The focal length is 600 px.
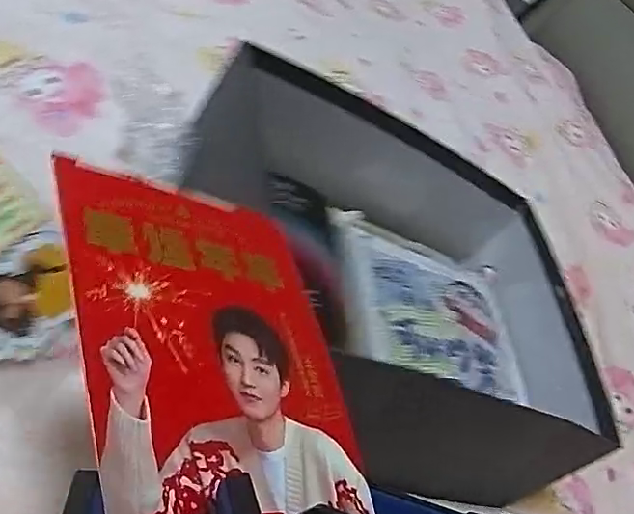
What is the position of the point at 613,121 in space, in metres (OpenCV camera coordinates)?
(0.662, -0.307, 1.164)

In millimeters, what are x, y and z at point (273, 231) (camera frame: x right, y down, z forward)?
(-14, -8, 195)

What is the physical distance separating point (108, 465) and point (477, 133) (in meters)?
0.779

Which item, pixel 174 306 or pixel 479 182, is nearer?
pixel 174 306

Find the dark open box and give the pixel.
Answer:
(453, 416)

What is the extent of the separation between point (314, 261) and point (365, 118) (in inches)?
5.07

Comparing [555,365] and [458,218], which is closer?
[555,365]

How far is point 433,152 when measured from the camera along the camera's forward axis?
0.469 meters

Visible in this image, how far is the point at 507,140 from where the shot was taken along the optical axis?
840 mm

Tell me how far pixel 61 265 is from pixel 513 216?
39.8 centimetres

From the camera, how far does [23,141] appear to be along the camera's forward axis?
34.1cm

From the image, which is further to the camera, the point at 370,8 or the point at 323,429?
the point at 370,8

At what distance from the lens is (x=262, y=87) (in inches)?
15.84

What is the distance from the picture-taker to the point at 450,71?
35.56 inches

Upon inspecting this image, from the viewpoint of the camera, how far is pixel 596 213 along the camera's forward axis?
777 millimetres

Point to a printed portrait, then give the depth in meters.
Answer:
(211,387), 0.137 meters

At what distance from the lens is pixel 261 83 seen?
0.400 m

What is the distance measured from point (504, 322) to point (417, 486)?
0.666 feet

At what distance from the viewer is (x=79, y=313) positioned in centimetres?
12.1
